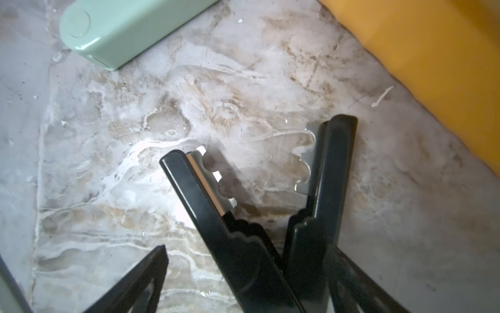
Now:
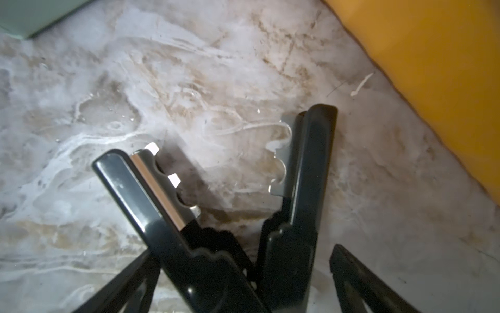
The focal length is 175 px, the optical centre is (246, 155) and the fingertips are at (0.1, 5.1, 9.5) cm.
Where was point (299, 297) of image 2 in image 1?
[320, 288]
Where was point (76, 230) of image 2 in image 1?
[138, 214]
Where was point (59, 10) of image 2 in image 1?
[138, 48]
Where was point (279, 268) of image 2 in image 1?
[303, 257]
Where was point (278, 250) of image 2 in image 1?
[303, 240]
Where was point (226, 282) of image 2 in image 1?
[258, 263]
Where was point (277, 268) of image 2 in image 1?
[302, 256]
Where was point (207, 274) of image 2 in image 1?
[242, 254]
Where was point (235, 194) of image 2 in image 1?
[265, 191]
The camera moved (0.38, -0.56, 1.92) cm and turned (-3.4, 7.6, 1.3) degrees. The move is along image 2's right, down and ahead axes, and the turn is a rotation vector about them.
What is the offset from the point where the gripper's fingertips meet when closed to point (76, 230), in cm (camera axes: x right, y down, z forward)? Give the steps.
Match in image 1: (138, 214)
Lens distortion: small
Corrected for the turn = (138, 214) rotated by (3.4, -7.6, -1.3) degrees = (107, 211)
Parallax in x = 107 − 76 = 31 px
Pixels from centre = 107 − 246 = -139 px
Depth = (focal length × move right − pixels from centre × move ahead) ÷ parallax = (175 × 0.38 − (-139) × 1.92) ÷ 31 = (66.5 − (-266.88)) ÷ 31 = 333.38 ÷ 31 = 10.8 cm
Right of the camera ≈ -10.5 cm
Down from the camera ≈ 4.3 cm
Offset = (right, down, depth) − fingertips = (-10.5, 4.3, 10.8) − (0.1, 5.1, 9.5) = (-10.6, -0.8, 1.3) cm
Would the fingertips close on that exact spot? no
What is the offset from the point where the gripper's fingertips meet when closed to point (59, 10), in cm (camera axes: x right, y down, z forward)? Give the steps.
Match in image 1: (138, 48)
Lens distortion: small
Corrected for the turn = (138, 48) rotated by (3.4, -7.6, -1.3) degrees = (94, 24)
Parallax in x = 94 − 59 = 35 px
Pixels from centre = 94 − 246 = -152 px
Depth = (focal length × move right − pixels from centre × move ahead) ÷ parallax = (175 × 0.38 − (-152) × 1.92) ÷ 35 = (66.5 − (-291.84)) ÷ 35 = 358.34 ÷ 35 = 10.2 cm
Right of the camera ≈ -10.9 cm
Down from the camera ≈ -7.9 cm
Offset = (right, down, depth) − fingertips = (-10.9, -7.9, 10.2) − (0.1, 5.1, 9.5) = (-11.0, -13.0, 0.7) cm
Would the fingertips close on that exact spot? no
